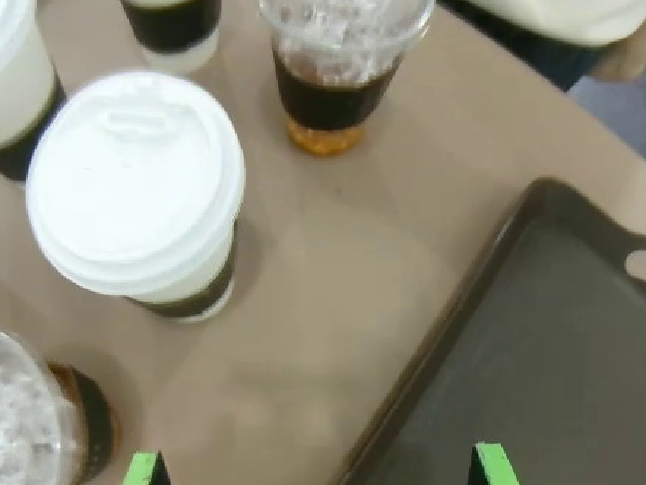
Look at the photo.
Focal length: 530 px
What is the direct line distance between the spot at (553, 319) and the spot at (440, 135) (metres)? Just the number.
0.164
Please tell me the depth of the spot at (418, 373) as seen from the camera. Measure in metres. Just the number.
0.312
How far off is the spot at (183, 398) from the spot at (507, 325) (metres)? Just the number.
0.227
